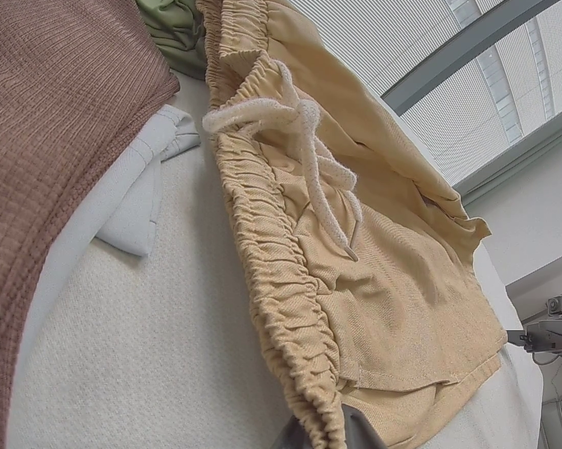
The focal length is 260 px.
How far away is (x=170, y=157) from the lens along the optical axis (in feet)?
0.390

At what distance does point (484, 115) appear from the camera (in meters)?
1.376

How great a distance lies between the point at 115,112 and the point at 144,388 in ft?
0.283

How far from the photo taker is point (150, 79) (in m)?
0.111

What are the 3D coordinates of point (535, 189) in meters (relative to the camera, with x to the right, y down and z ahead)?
(1.897, -0.368, 1.474)

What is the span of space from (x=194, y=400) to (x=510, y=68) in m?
1.960

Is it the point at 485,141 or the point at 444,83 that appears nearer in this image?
the point at 444,83

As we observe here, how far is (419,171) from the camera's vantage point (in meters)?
0.230

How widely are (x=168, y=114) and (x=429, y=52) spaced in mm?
1572

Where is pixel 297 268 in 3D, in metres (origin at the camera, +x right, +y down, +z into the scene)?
(0.006, 0.016, 0.097)

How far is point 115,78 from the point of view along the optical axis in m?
0.090

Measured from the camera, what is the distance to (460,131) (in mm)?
1481

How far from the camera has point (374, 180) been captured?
0.224 meters

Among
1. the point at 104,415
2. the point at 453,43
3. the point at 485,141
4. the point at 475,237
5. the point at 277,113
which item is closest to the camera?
the point at 104,415

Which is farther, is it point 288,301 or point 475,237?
point 475,237

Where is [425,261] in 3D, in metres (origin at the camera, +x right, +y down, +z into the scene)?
(0.123, 0.029, 0.204)

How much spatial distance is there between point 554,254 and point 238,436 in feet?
7.471

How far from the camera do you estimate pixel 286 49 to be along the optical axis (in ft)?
0.512

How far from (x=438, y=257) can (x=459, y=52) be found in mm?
1438

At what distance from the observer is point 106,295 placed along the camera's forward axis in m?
0.070

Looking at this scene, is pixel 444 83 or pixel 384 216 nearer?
pixel 384 216

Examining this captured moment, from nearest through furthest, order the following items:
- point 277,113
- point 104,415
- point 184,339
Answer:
1. point 104,415
2. point 184,339
3. point 277,113

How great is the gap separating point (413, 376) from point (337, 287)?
0.217ft
